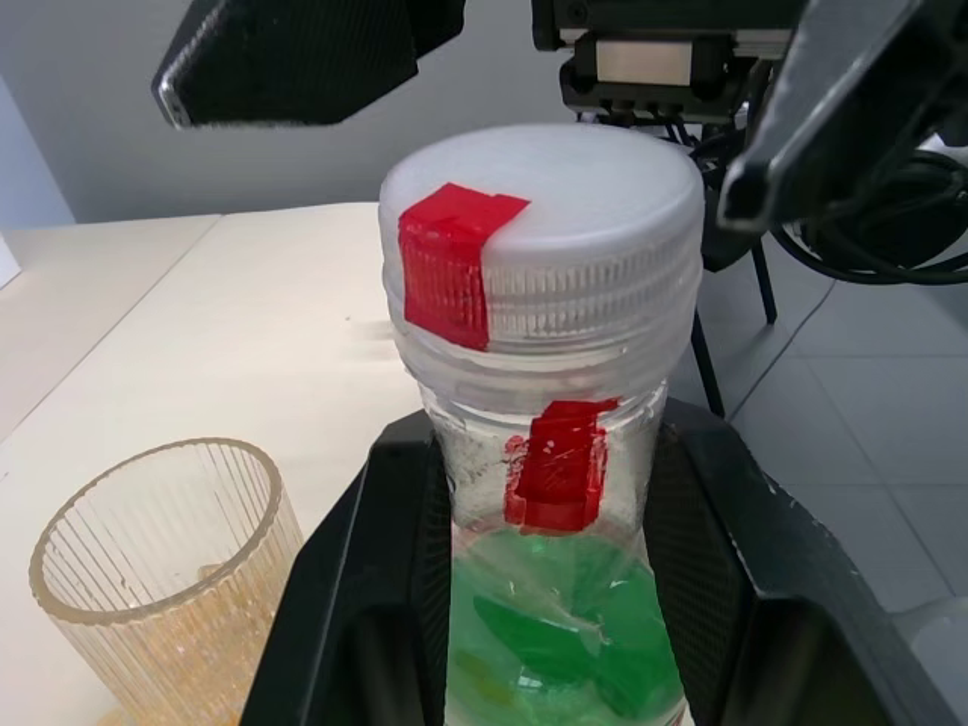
What's the grasp width for the white cap at (593, 273) (cm)? ~3.4 centimetres
Which is closest to the camera between the white cap at (593, 273) and the plastic cup at (159, 570)? The white cap
